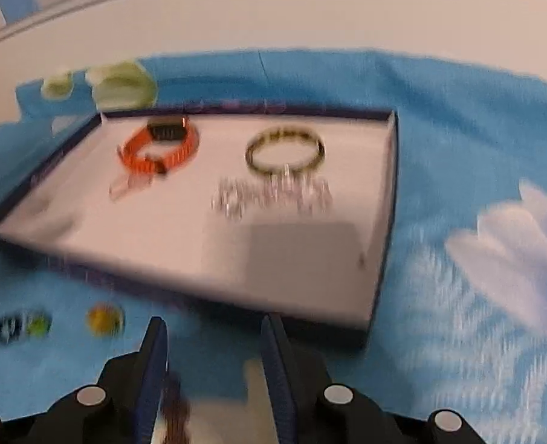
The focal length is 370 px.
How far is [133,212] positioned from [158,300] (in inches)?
3.89

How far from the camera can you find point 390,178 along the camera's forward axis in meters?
0.235

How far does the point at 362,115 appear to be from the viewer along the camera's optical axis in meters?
0.280

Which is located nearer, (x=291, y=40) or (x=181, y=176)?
(x=181, y=176)

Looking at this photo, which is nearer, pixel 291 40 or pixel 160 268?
pixel 160 268

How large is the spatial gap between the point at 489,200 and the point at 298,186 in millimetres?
139

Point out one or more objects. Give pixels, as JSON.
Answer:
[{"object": "orange-yellow ring", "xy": [105, 319]}, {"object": "orange watch", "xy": [158, 150]}, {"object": "maroon bead bracelet", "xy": [170, 428]}, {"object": "clear bead bracelet", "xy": [270, 196]}, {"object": "dark-rimmed white tray", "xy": [382, 235]}, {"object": "tortoiseshell bangle", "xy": [285, 148]}]

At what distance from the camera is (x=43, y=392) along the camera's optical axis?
6.43 inches

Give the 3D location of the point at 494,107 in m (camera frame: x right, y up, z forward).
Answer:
(0.213, 0.107, 0.293)

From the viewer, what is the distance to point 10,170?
35.5cm

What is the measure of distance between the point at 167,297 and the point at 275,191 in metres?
0.113

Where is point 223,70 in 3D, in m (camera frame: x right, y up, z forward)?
(-0.050, 0.165, 0.379)

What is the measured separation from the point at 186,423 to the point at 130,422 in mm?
100

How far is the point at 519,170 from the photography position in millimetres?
246

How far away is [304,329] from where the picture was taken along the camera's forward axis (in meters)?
0.162

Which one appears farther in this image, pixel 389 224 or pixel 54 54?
pixel 54 54

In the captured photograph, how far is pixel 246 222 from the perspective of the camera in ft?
0.798

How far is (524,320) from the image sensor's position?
16.4 cm
